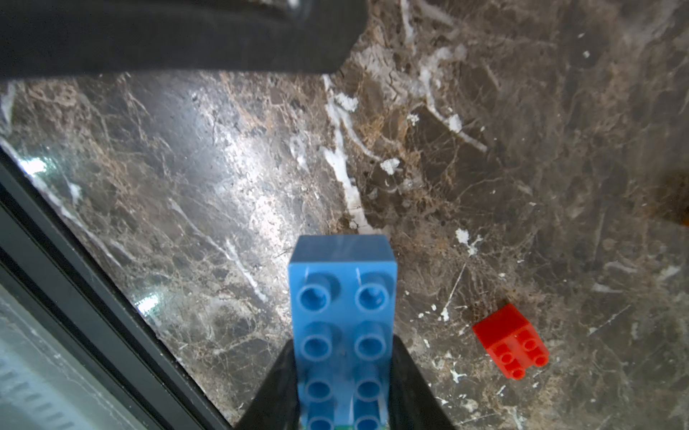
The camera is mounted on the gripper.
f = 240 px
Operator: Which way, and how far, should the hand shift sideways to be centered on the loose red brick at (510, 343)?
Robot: It comes to 10.7 centimetres to the right.
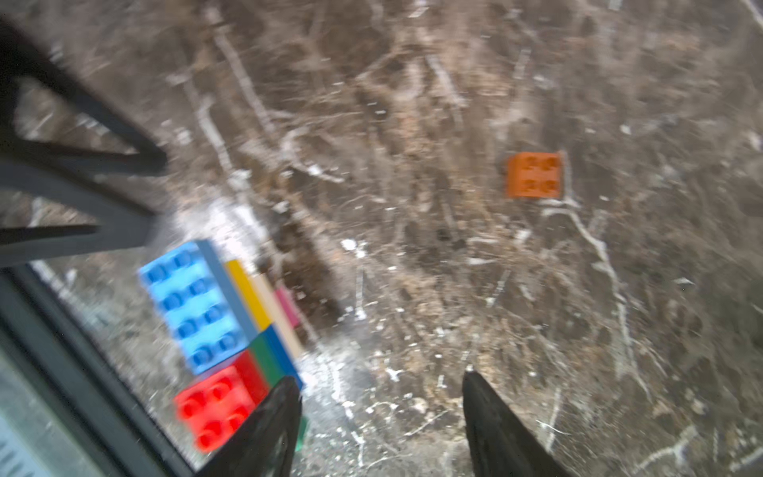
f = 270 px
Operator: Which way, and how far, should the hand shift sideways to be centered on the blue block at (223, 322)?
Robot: It comes to 8.8 centimetres to the left.
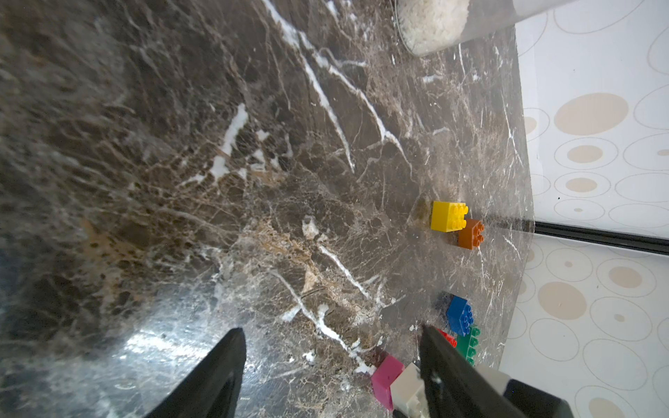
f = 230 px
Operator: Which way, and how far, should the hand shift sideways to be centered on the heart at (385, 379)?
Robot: It comes to 5.3 centimetres to the right.
